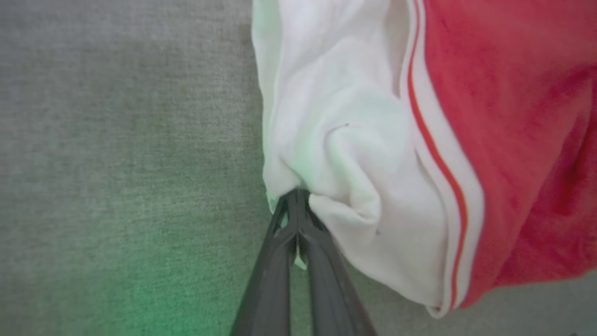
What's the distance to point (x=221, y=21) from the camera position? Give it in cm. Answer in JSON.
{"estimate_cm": 8.9}
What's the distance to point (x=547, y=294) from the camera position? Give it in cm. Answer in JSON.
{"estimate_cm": 12.4}
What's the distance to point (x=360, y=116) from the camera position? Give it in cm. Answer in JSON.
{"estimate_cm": 9.4}
